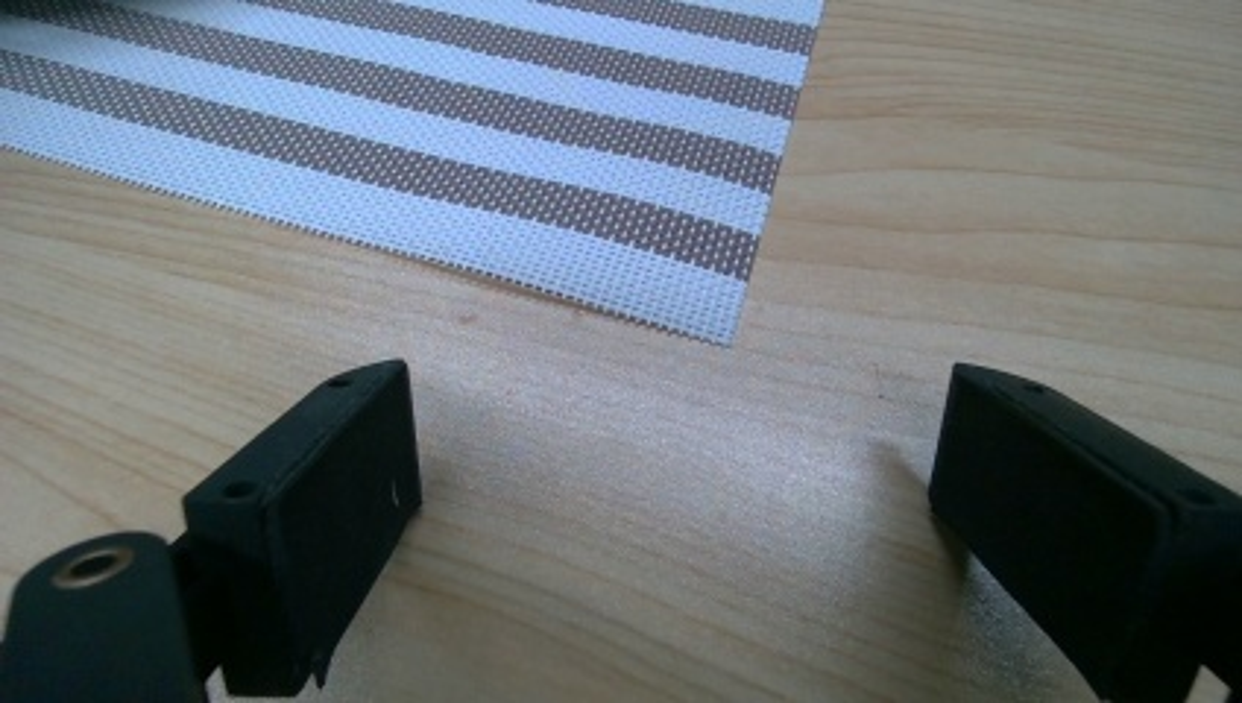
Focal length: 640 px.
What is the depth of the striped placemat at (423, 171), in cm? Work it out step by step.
Physical size ≈ 14.3 cm
Edge pixels: (95, 171), (774, 171)
Size in pixels = 774 - 95 = 679 px
Distance = focal length × physical size / size in pixels = 640 × 14.3 / 679 = 13.5 cm
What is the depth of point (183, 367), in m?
0.11
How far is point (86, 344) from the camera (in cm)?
11.3
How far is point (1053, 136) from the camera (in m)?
0.14
